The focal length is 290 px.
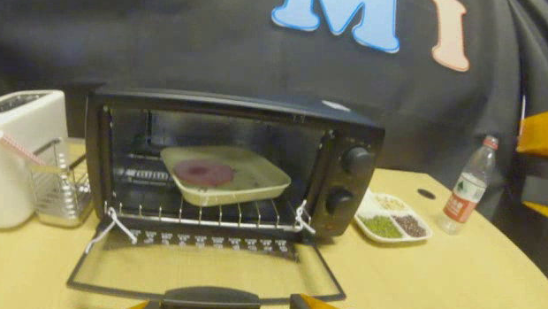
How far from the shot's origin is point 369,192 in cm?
57.6

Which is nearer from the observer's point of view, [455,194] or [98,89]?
[98,89]

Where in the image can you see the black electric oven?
[233, 159]

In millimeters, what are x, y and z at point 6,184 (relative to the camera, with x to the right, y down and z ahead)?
(-335, 35, 237)

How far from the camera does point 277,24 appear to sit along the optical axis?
1.879ft

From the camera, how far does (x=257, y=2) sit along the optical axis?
1.779 ft

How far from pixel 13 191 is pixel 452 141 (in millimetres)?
1135

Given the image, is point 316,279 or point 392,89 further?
point 392,89

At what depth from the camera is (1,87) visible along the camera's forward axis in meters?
0.42

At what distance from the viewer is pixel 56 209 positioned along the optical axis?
29.8 cm

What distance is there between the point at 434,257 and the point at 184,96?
1.602 ft

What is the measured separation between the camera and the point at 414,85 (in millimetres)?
720

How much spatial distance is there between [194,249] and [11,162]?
0.28 metres

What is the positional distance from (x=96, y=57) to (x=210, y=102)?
0.40 m

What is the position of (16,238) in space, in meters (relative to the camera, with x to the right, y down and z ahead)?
(-0.348, 0.126, 0.250)

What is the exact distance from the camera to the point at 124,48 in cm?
49.5

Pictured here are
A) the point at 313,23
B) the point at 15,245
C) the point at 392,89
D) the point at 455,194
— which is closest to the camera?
the point at 15,245

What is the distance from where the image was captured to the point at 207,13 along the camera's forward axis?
1.713 ft
